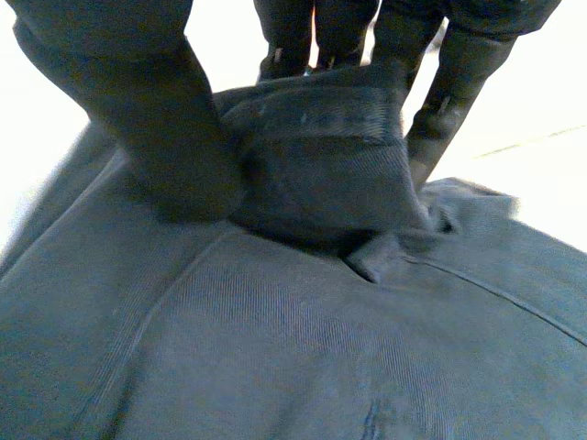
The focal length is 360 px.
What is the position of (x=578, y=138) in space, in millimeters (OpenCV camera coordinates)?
(577, -157, 717)

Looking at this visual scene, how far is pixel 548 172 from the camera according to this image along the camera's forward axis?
708 mm

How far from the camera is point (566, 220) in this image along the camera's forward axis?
0.64 metres

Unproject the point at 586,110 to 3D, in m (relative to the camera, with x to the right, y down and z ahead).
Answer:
(0.583, -0.210, 0.705)

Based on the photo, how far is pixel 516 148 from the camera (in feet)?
2.57

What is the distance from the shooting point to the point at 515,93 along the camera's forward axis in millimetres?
693

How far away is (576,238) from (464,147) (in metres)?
0.29

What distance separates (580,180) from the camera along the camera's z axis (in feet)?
2.19

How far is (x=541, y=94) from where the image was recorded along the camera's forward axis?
68.9 cm

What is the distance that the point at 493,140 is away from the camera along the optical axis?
2.581ft

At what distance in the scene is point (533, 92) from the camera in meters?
0.69

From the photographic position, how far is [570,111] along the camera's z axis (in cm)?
71.0

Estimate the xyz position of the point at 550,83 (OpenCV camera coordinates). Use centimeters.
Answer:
(48.8, -25.0, 67.0)
